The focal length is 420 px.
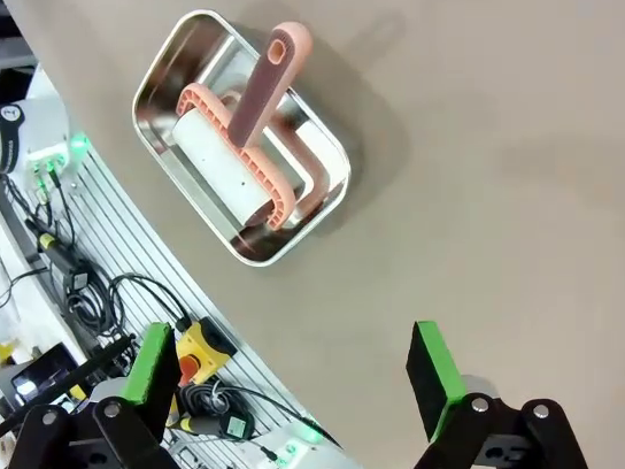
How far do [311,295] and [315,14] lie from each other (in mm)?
240

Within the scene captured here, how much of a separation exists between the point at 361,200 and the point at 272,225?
0.242 ft

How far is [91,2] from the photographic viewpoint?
38.0 centimetres

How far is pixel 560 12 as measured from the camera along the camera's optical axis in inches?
8.57

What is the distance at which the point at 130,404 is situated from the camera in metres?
0.093

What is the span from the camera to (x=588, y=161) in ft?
0.795

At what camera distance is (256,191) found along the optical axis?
12.32 inches

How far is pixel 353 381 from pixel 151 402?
310 millimetres

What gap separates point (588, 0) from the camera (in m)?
0.205

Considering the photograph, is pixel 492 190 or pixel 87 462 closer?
pixel 87 462

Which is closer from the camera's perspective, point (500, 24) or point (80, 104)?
point (500, 24)

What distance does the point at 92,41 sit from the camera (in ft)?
1.299

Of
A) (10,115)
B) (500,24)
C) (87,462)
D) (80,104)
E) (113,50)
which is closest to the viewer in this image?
(87,462)

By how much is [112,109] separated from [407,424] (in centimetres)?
45.6

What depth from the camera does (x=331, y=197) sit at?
11.19 inches

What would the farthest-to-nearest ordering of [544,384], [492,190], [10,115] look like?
[10,115], [544,384], [492,190]

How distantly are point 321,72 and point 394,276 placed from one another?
0.172 m

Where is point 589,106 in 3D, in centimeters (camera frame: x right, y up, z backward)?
(19.0, 8.6, -23.0)

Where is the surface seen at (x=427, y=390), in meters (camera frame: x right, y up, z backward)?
(0.034, -0.046, -0.115)

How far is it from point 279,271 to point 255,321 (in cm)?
6.8

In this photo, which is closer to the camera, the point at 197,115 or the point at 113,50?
the point at 197,115

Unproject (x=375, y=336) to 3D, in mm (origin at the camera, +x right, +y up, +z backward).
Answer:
(56, -90, -358)

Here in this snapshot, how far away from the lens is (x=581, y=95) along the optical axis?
0.757 ft
